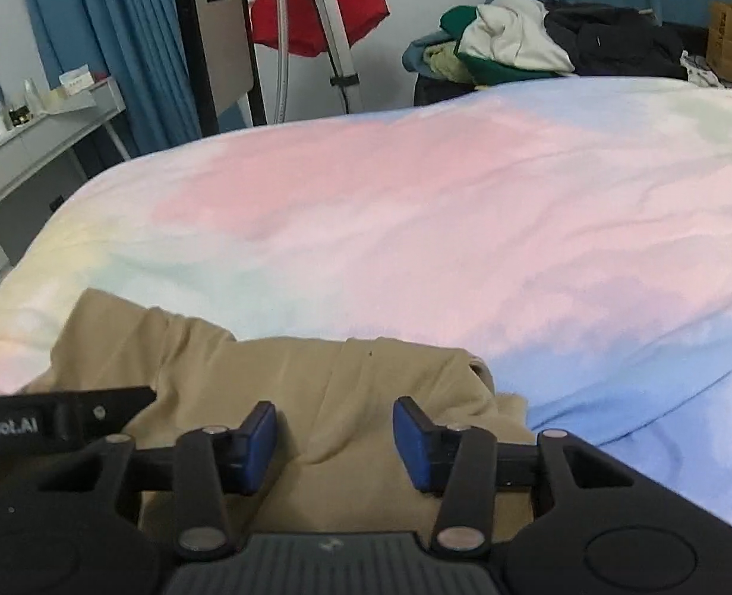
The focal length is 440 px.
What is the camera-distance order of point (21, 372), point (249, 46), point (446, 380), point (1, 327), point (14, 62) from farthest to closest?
point (14, 62)
point (249, 46)
point (1, 327)
point (21, 372)
point (446, 380)

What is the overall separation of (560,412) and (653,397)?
0.172 feet

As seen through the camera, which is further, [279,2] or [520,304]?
[279,2]

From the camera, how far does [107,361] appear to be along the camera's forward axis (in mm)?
157

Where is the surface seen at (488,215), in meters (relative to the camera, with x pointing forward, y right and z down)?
(0.310, 0.090, -0.060)

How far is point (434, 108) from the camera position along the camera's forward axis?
1.518ft

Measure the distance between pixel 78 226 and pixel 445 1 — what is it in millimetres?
1444

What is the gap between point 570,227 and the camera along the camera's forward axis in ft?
0.935

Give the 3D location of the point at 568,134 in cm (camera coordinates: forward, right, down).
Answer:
(38.2, 20.1, -16.0)

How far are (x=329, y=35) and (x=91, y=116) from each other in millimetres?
1028

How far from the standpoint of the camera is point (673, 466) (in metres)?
0.155

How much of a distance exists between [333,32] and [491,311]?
0.954 meters

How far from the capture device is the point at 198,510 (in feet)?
0.204

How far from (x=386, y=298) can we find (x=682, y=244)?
8.66 inches

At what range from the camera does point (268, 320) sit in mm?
270

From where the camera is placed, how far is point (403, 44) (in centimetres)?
140.6

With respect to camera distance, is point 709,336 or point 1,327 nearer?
point 709,336

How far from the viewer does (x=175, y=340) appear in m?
0.165

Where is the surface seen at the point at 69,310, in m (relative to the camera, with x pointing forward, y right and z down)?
(0.315, -0.252, 0.010)

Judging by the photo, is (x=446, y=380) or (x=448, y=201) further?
(x=448, y=201)

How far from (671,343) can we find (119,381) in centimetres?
27.1

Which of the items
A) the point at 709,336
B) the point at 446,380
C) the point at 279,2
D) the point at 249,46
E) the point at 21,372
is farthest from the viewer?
the point at 249,46

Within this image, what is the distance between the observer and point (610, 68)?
2.889 ft
